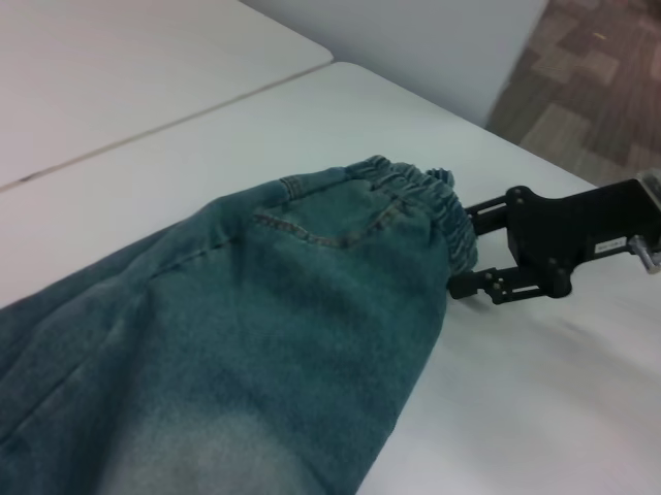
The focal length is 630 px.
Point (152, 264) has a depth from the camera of 389mm.
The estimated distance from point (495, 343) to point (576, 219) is 102mm.
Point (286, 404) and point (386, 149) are 369mm apart.
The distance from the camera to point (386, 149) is 641mm.
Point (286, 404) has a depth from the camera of 334mm.
